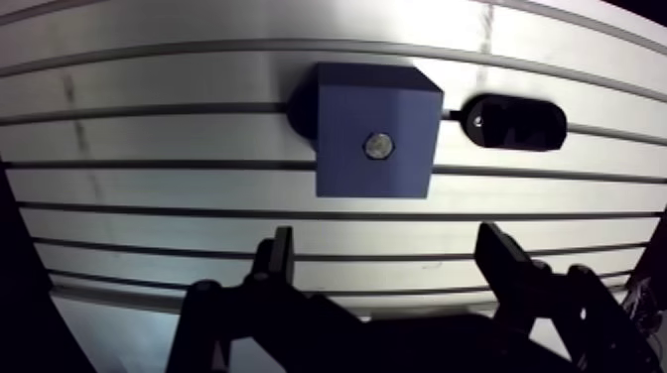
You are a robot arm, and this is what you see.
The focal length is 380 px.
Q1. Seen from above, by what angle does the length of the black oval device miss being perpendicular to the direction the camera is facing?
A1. 3°

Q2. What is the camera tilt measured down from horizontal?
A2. 59°

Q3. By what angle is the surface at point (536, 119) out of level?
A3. 72°

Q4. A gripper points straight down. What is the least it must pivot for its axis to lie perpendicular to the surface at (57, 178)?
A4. 0°

